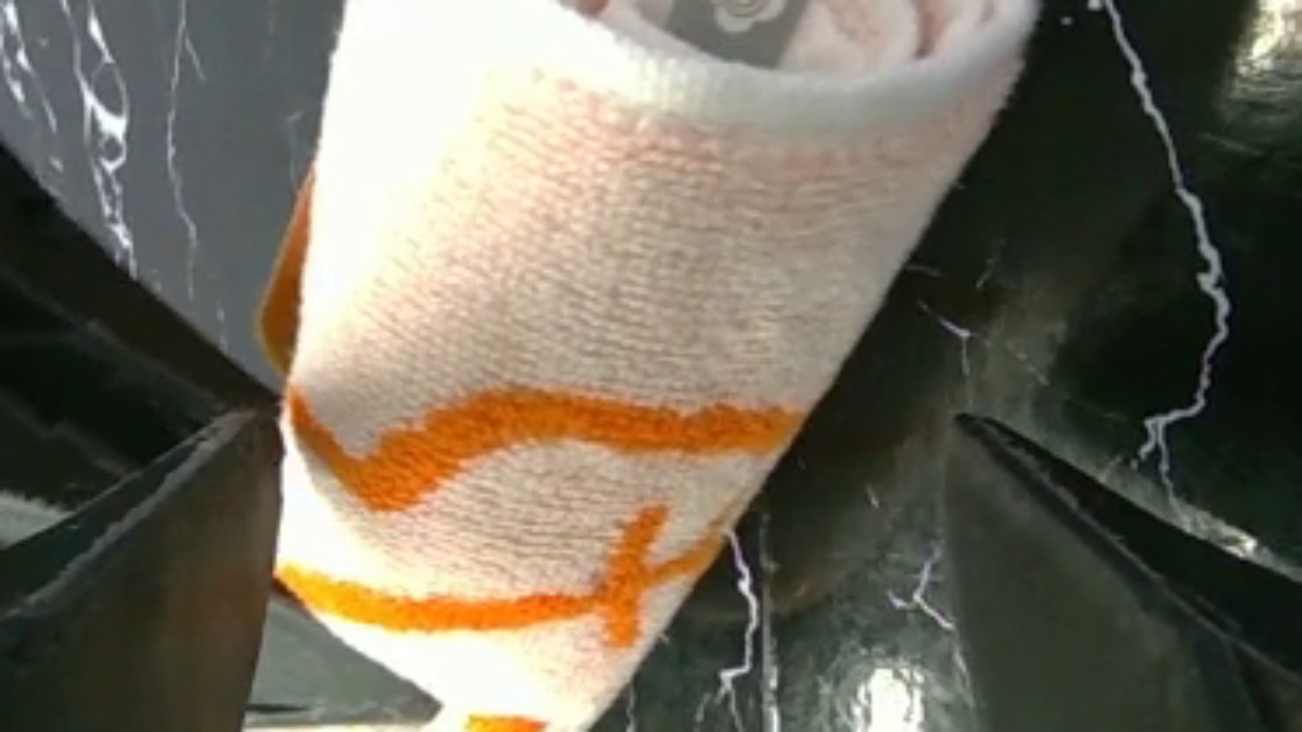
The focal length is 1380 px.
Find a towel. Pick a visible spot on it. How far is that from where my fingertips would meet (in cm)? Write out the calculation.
Where the fingertips would meet: at (606, 453), depth ≈ 14.9 cm
Towel: at (589, 250), depth ≈ 12.1 cm
Ahead = object depth − fingertip depth = 12.1 − 14.9 = -2.8 cm
Right of the fingertips ≈ -0.1 cm
Down from the fingertips ≈ -2.1 cm
Straight-line distance = √(ahead² + right² + down²) = √((-2.8)² + (-0.1)² + (-2.1)²) = 3.5 cm
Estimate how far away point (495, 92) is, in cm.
11.5
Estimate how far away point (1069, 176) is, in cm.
14.5
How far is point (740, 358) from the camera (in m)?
0.129
